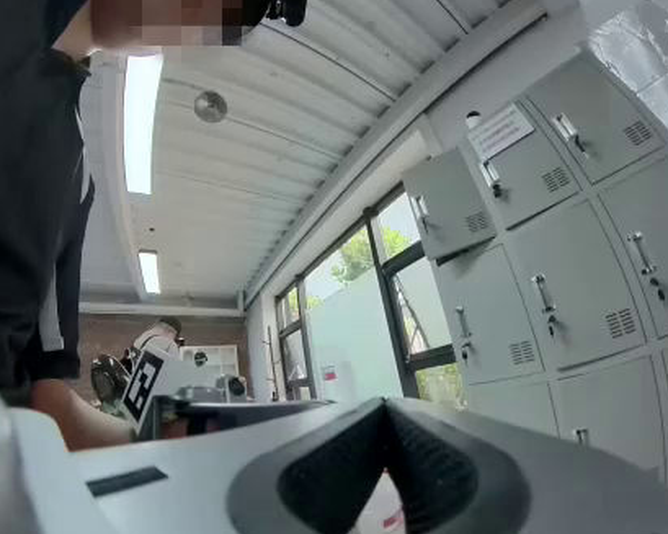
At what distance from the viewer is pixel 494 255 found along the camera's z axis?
2.248 feet

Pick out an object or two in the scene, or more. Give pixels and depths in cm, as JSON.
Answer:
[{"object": "lockers", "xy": [600, 271], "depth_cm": 40.3}]

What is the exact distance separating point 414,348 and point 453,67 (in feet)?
6.887

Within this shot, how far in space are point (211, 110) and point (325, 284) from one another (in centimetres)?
225.2

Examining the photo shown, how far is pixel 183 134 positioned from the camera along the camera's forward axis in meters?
1.737

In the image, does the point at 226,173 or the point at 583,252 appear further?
the point at 226,173

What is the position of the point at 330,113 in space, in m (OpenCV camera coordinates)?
(-0.068, -1.183, 1.777)

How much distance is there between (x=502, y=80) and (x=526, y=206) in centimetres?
113.3

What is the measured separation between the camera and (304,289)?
11.849ft

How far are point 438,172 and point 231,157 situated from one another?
5.932 feet

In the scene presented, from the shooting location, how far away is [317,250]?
3157mm

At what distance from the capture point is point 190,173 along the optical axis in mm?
2097

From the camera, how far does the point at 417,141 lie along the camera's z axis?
67.17 inches

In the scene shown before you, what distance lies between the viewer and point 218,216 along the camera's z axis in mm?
2687

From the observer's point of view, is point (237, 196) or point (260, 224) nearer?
point (237, 196)

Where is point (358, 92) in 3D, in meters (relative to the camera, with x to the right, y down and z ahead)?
(0.124, -1.286, 1.618)

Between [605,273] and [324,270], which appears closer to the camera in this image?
[605,273]

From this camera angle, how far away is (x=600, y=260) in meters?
0.406
